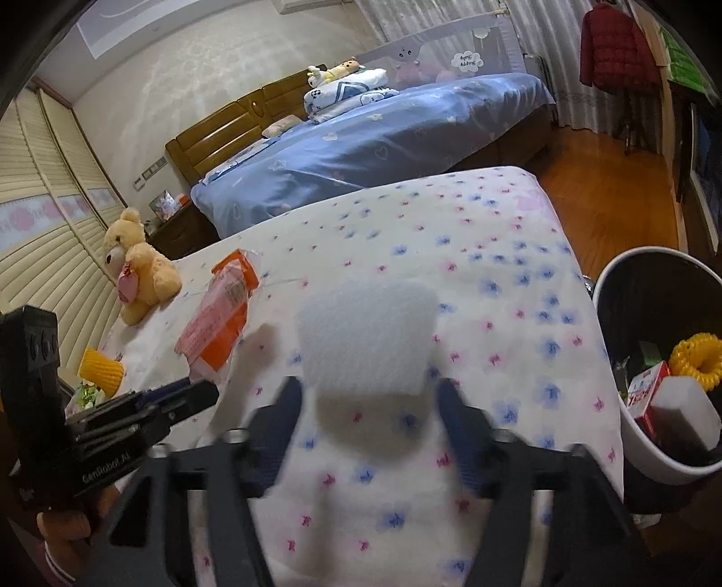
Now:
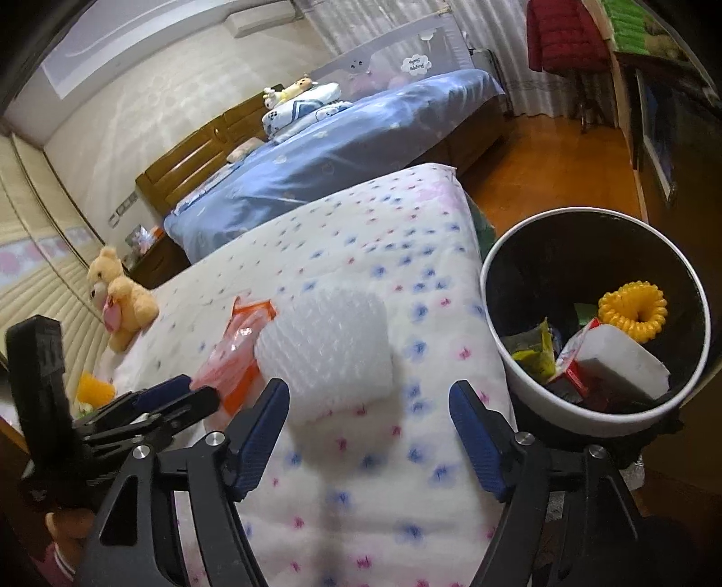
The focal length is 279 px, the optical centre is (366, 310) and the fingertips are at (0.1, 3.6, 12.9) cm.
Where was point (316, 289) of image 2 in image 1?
[403, 295]
